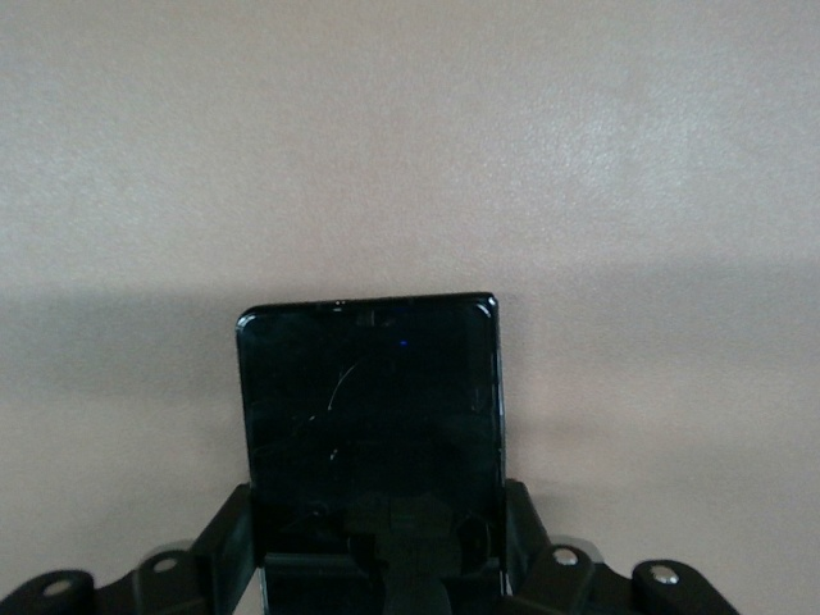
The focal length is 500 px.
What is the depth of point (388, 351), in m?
0.133
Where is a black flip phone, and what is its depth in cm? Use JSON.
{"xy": [372, 397], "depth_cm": 13.5}
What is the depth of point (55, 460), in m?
0.145
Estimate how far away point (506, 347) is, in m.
0.142
